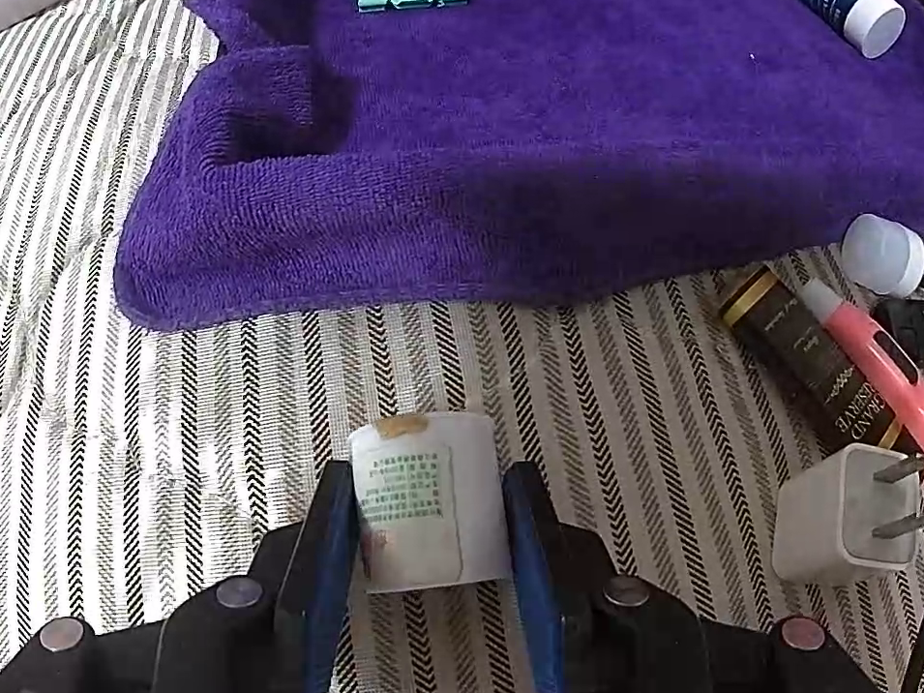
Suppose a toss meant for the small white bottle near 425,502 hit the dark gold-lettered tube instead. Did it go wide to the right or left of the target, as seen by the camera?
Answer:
right
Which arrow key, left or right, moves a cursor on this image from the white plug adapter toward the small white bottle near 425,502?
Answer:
left
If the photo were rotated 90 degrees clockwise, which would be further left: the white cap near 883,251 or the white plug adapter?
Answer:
the white plug adapter
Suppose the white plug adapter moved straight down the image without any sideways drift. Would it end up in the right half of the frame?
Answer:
yes
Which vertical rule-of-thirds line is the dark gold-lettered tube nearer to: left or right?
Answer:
right
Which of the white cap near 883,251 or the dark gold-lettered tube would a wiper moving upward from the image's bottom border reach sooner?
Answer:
the dark gold-lettered tube
